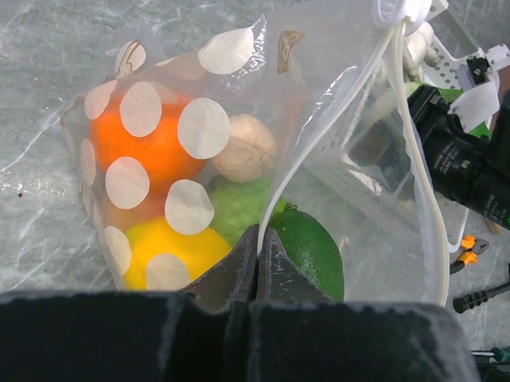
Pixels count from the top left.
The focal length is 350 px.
The distance from the gripper fingertips to the yellow lemon at (174, 256) is what? Measure in inches. Round it. Answer: 3
